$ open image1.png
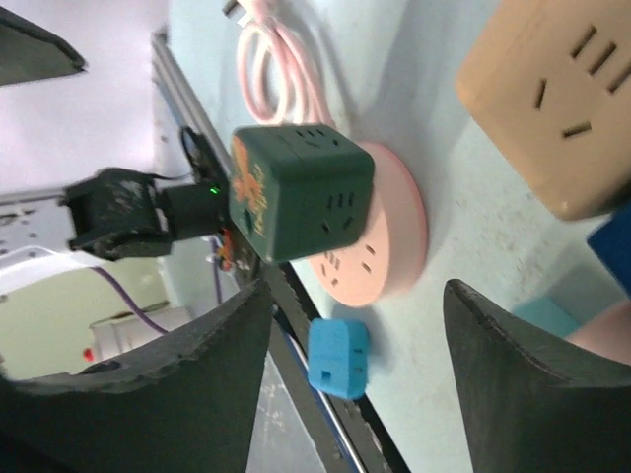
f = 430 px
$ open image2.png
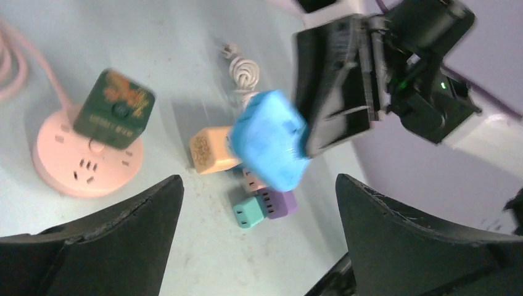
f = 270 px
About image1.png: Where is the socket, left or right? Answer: Right.
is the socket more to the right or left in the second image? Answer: Left.
